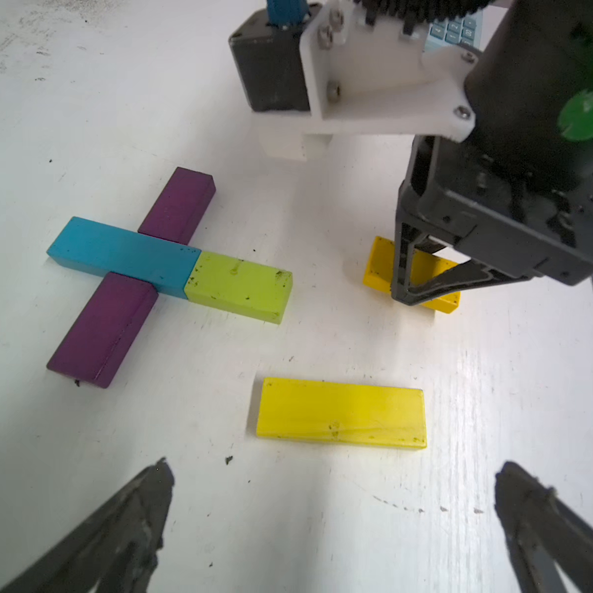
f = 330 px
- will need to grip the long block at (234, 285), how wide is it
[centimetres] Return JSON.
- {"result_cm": 3.1}
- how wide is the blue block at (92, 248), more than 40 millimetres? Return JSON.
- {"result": false}
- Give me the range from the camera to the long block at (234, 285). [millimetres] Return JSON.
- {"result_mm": 207}
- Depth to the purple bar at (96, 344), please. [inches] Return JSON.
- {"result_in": 7.3}
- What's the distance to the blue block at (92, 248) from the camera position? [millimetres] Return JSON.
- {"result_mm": 211}
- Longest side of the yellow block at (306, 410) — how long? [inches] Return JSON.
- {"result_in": 3.5}
